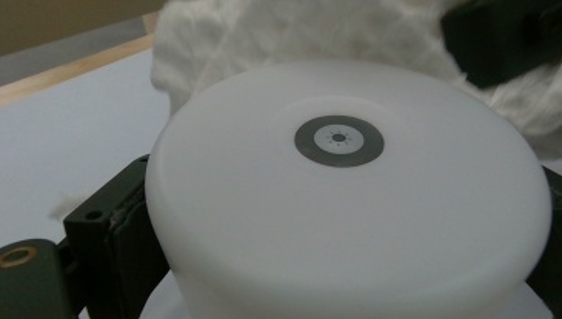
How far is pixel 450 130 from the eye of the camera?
6.4 centimetres

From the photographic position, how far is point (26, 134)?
0.291 meters

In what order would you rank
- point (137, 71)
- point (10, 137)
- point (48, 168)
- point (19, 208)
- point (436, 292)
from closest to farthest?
point (436, 292) < point (19, 208) < point (48, 168) < point (10, 137) < point (137, 71)

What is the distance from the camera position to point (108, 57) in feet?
1.484

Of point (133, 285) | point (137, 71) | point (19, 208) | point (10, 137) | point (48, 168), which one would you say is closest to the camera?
point (133, 285)

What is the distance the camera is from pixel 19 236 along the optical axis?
0.683 ft

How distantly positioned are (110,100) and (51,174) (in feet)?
0.344

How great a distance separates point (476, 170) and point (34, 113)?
1.217 feet

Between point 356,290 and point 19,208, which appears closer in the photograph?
point 356,290

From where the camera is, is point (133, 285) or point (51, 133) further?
point (51, 133)

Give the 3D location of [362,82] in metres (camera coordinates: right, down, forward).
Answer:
(0.019, -0.018, 0.076)

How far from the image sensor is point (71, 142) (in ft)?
0.918

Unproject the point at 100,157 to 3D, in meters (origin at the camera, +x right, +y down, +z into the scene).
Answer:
(-0.139, -0.001, 0.264)

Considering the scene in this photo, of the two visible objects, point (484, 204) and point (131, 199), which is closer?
point (484, 204)

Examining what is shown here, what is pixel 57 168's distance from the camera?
256 millimetres

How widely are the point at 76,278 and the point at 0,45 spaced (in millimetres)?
1634

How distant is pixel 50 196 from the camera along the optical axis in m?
0.234

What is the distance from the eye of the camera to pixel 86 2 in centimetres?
148.8

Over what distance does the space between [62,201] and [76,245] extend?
19.4cm

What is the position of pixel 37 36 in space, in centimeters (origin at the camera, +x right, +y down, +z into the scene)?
(-97.4, -49.5, 137.4)

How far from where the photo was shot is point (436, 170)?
0.057m

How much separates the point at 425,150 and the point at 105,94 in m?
0.349

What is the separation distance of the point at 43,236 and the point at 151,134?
109 mm
